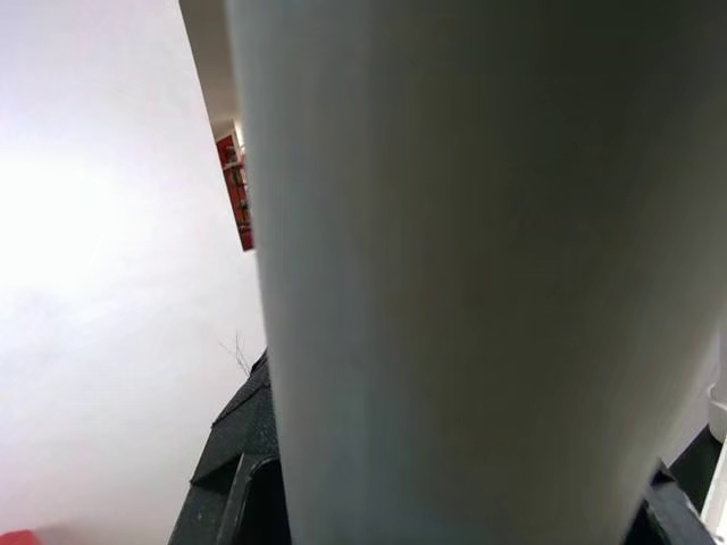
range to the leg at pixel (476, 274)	1.7 in
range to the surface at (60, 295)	34.0 in
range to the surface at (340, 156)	1.7 in
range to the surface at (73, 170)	33.6 in
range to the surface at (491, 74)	1.6 in
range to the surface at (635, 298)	1.7 in
